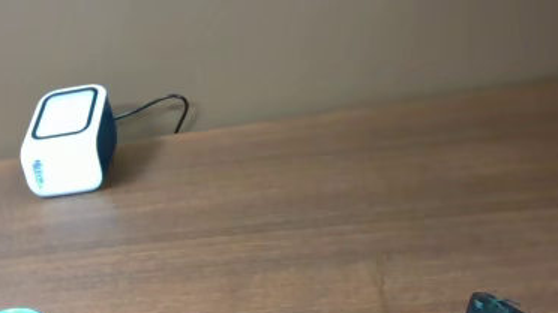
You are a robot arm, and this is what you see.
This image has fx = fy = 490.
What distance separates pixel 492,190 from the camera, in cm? 43.5 centimetres
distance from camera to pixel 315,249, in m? 0.397 metres
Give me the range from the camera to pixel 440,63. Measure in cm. 61.7 centimetres
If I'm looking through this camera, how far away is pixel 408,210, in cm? 42.6 centimetres
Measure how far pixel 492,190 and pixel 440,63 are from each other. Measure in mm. 232 millimetres
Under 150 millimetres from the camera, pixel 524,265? no
